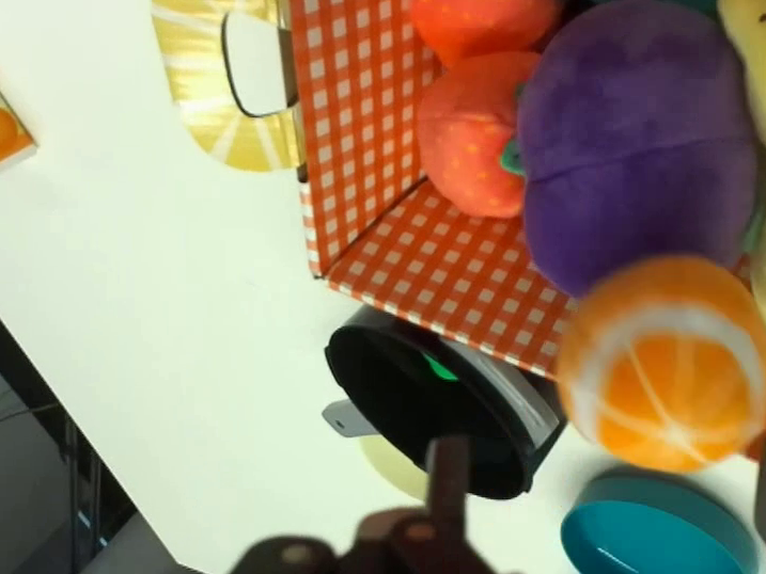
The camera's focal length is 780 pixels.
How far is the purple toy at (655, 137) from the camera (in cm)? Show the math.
Physical size ≈ 5.9 cm
Endpoints: (522, 163), (751, 120)
Apparent size = √((751 - 522)² + (163 - 120)²) = 233 px
Distance from the camera = focal length · physical size / apparent size = 780 · 5.9 / 233 = 19.8 cm
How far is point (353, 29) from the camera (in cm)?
26.3
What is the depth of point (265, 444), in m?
0.653
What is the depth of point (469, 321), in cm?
29.9
